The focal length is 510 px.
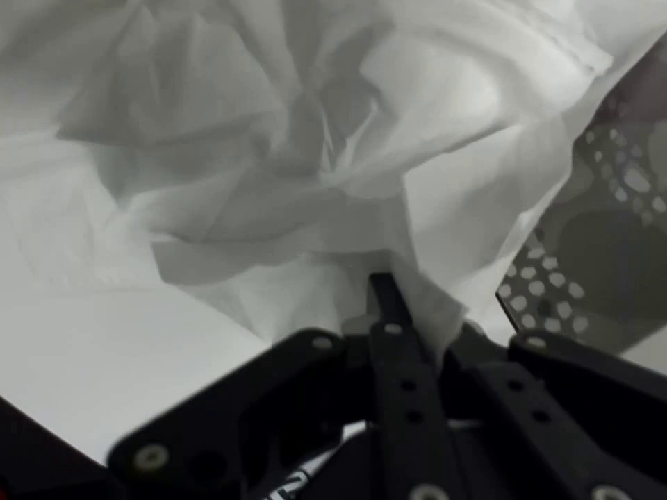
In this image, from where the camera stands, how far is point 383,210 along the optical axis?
0.557ft

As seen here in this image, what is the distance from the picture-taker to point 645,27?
20.8 centimetres

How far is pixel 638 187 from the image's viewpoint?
183 millimetres

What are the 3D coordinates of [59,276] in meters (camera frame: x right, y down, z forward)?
(-0.144, 0.014, 0.259)

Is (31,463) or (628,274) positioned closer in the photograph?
(628,274)

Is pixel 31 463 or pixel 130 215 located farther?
pixel 31 463

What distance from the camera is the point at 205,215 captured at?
22.0 centimetres

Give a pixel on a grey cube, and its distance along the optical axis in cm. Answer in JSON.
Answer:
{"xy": [614, 254], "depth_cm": 17.8}

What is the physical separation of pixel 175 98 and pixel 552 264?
0.16 meters

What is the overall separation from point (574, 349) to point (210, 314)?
21.6 centimetres

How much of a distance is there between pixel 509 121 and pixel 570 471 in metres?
0.14

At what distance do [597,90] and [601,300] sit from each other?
81 millimetres

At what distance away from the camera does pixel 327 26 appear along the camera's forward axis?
0.18m

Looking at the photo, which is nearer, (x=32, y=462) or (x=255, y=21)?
(x=255, y=21)

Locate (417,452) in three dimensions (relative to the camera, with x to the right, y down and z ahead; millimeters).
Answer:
(13, 31, 79)

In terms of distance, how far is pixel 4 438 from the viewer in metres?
1.32

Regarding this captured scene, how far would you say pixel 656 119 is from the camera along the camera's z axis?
0.19m

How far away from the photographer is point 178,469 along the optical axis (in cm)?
8.2
